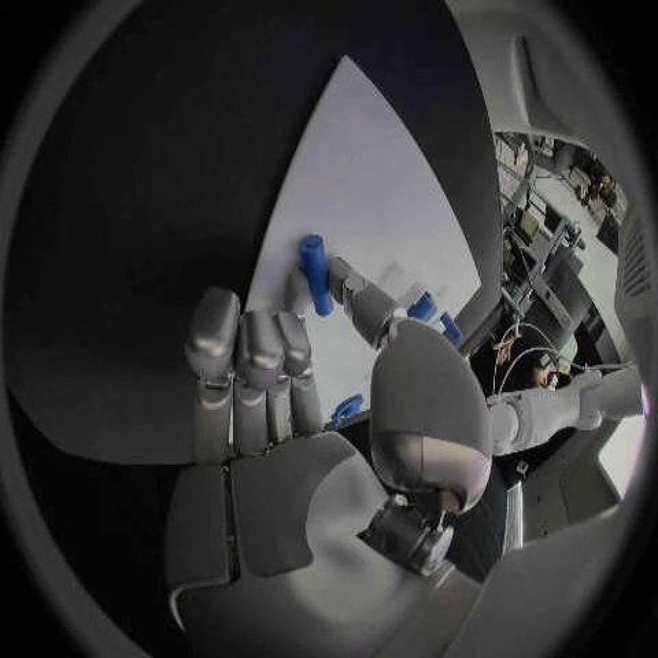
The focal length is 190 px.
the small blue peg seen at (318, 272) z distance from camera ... 11 centimeters
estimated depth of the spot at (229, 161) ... 7 centimeters
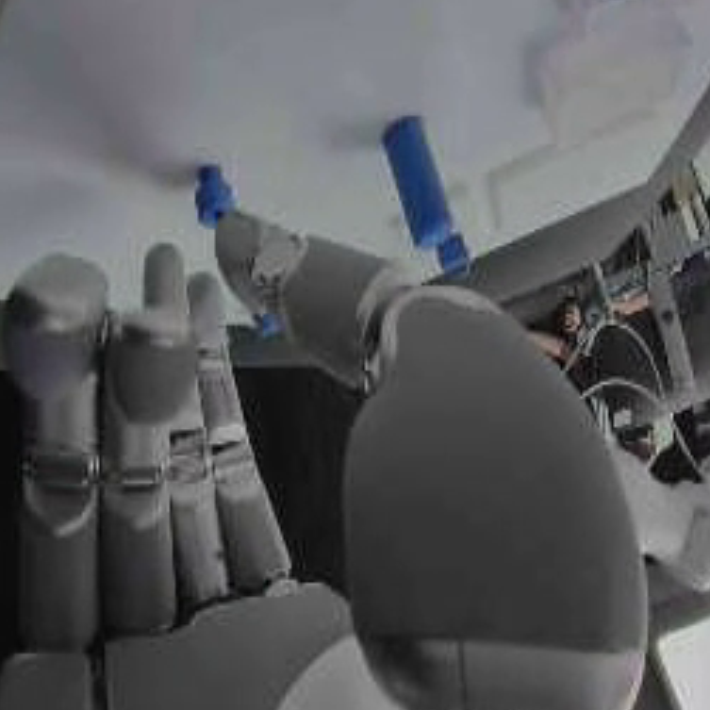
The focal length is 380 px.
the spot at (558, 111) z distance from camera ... 17 centimeters
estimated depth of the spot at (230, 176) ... 13 centimeters
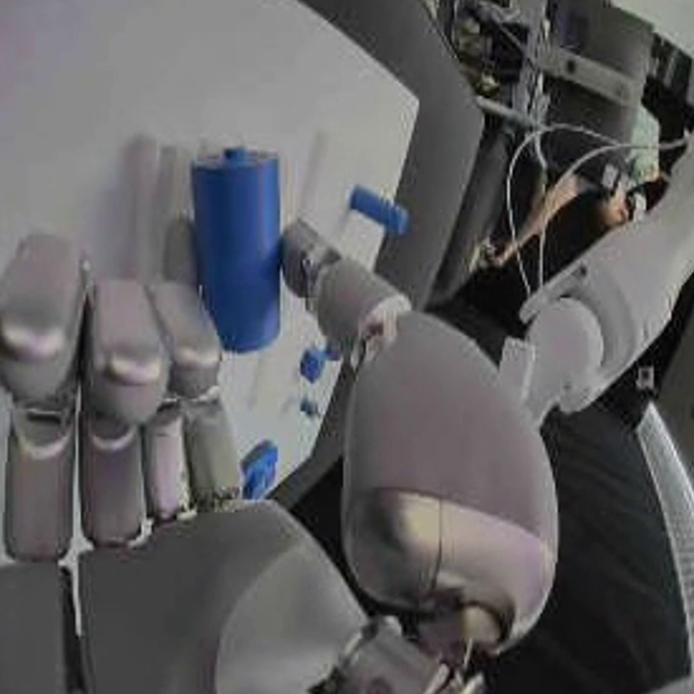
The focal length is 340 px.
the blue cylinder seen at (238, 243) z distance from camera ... 12 centimeters
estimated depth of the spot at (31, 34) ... 5 centimeters
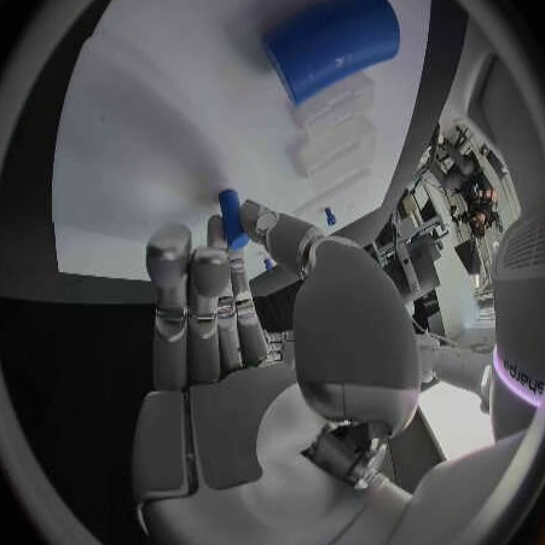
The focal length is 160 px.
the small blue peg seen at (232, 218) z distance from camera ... 12 centimeters
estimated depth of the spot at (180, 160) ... 9 centimeters
